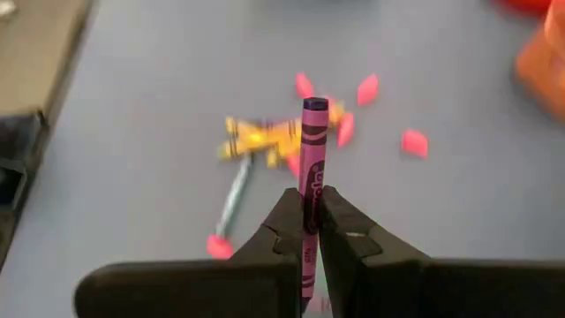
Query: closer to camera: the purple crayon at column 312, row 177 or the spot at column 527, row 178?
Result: The purple crayon at column 312, row 177.
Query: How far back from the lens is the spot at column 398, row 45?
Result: 31.7 centimetres.
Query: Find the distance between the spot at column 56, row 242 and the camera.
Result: 27.3 centimetres.
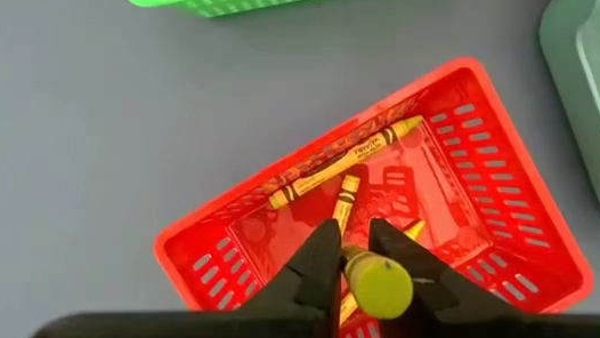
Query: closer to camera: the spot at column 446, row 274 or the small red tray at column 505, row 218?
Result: The spot at column 446, row 274.
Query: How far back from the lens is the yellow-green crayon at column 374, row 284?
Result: 5.9 centimetres.
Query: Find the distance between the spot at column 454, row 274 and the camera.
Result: 6.8 centimetres.
